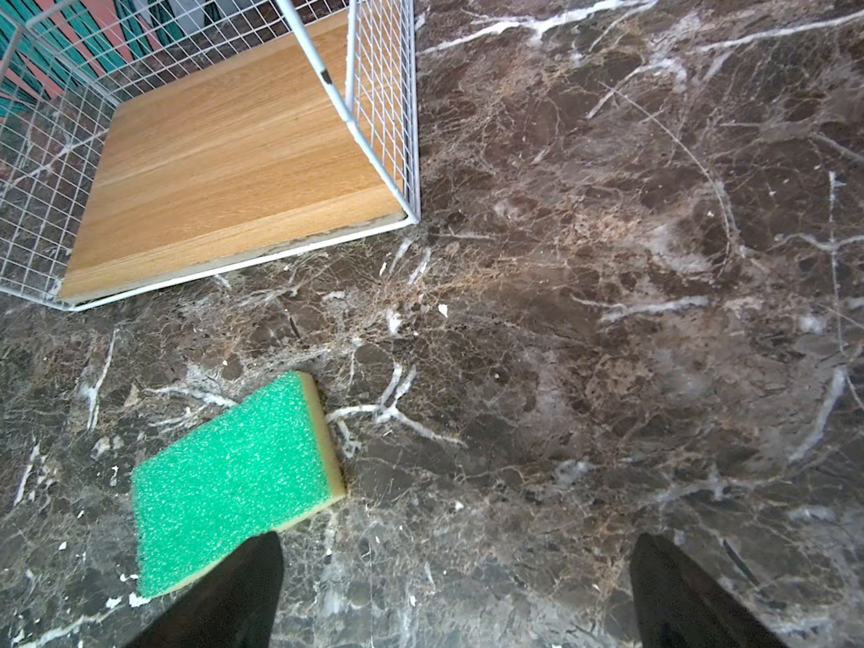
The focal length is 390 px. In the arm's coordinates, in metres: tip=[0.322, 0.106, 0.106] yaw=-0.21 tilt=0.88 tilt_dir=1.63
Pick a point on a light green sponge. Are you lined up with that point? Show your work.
Light green sponge: at (233, 482)
Where the gripper would land if lowered straight down: (512, 529)
Offset right in the image ≈ -0.145 m
Offset up in the image ≈ 0.021 m
Image right, in the arm's axes = (cos(yaw), sin(yaw)) = (cos(-0.21), sin(-0.21)) = (0.978, -0.208)
Image up, in the arm's axes = (-sin(yaw), cos(yaw)) = (0.208, 0.978)
Move = offset right × image right + offset up × image up = -0.145 × (0.978, -0.208) + 0.021 × (0.208, 0.978) = (-0.137, 0.051) m
Target = tip + move = (0.322, 0.106) + (-0.137, 0.051) = (0.185, 0.157) m
Length of the move = √((-0.137)² + 0.051²) = 0.146 m
Lined up (within 0.02 m)? 0.146 ≥ 0.02, so no
